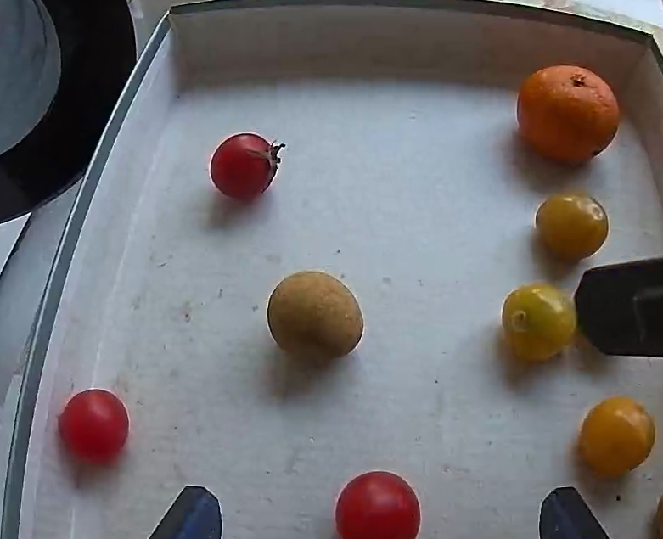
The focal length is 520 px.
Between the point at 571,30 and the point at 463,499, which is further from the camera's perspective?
the point at 571,30

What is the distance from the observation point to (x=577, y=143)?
169 mm

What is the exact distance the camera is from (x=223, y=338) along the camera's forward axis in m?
0.16

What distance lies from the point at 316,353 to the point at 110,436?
6.4 centimetres

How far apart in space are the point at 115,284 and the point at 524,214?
0.474 ft

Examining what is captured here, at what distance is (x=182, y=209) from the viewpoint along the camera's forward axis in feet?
0.61

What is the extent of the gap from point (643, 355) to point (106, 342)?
157mm

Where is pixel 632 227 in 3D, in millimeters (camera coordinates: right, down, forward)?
(109, -19, 170)

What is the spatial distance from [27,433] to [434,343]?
12.1 cm

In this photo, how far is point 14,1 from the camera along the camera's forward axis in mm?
604

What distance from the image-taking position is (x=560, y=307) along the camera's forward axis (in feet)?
0.45

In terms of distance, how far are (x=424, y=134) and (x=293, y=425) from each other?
0.12 m

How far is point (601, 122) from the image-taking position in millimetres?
162

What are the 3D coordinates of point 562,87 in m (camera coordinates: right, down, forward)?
(0.079, -0.067, 0.165)

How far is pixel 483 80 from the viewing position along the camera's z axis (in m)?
0.21

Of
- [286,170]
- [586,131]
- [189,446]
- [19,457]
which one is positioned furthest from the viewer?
[286,170]

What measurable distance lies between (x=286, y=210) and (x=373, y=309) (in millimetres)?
49

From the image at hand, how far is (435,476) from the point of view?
0.13 m

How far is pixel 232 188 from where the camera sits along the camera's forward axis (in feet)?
0.57

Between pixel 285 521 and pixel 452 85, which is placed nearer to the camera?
pixel 285 521

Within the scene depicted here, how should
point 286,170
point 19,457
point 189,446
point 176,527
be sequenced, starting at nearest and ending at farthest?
point 176,527
point 19,457
point 189,446
point 286,170

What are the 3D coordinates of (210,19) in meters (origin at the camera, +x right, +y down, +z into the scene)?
(-0.053, -0.108, 0.203)
